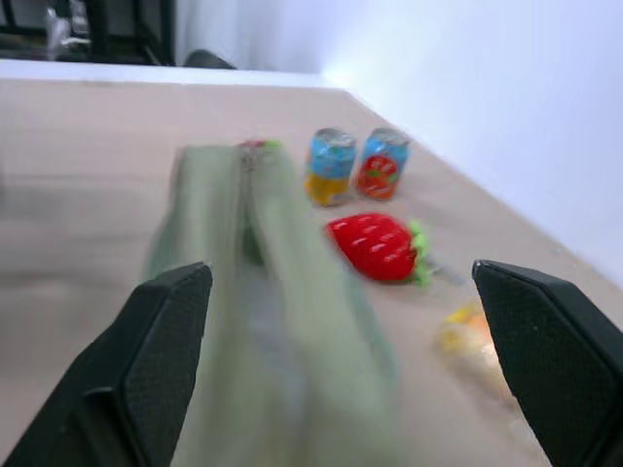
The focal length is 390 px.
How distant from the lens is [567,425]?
0.068 m

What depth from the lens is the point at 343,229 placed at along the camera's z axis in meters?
0.415

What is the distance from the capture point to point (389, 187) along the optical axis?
54.6 cm

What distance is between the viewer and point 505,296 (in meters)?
0.088

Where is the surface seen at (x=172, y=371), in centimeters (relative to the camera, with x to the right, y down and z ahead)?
(-2.6, 2.7, 7.4)

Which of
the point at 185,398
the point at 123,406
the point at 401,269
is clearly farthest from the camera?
the point at 401,269

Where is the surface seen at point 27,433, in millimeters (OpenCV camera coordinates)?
(-39, 28, 53)

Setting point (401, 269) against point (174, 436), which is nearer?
point (174, 436)

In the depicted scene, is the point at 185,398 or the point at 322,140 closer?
the point at 185,398

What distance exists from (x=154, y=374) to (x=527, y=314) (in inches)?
2.90

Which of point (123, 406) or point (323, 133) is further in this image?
point (323, 133)

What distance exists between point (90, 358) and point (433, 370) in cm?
31.4

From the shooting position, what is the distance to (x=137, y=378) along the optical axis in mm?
60

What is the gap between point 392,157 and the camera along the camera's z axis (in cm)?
52.5

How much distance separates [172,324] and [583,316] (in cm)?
7.6

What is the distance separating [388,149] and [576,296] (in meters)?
0.471

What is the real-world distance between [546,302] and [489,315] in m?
0.025

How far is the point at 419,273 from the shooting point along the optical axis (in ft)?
1.337

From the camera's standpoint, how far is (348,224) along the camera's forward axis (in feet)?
1.369

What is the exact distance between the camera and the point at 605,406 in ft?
0.197

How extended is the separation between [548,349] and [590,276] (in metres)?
0.548

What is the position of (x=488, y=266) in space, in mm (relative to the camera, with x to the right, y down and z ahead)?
(46, 8, 97)

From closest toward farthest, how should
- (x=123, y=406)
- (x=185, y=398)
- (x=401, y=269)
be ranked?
(x=123, y=406) < (x=185, y=398) < (x=401, y=269)
